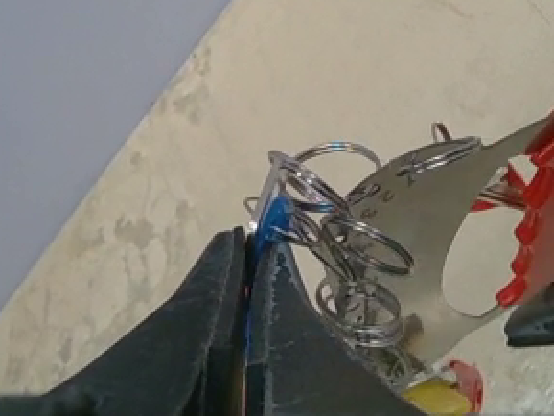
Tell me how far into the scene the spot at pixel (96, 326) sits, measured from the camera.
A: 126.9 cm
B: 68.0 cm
B
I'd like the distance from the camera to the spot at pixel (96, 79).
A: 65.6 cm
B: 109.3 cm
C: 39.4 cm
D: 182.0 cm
A
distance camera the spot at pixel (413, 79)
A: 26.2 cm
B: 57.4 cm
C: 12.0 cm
B
